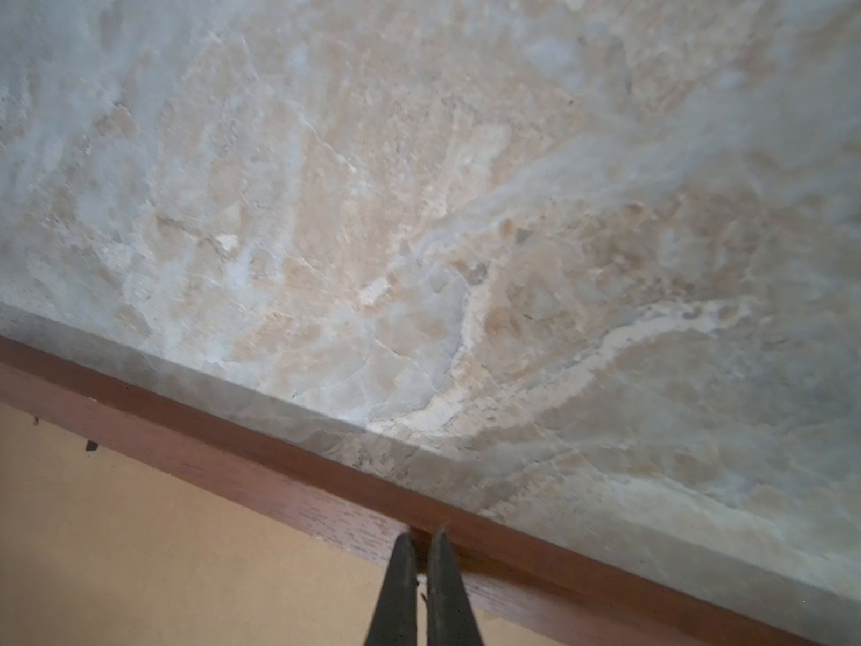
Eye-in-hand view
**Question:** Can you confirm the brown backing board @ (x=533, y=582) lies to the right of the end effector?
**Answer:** yes

